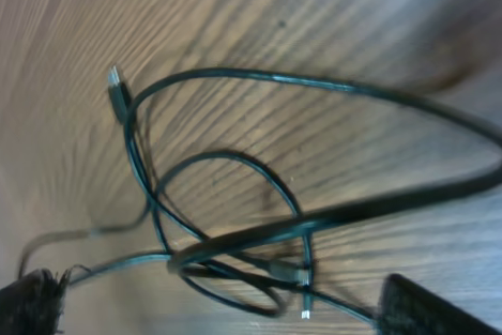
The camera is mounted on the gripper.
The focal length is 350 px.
does the small connector at pixel <119, 94> fall within 0.16 m of gripper tips
no
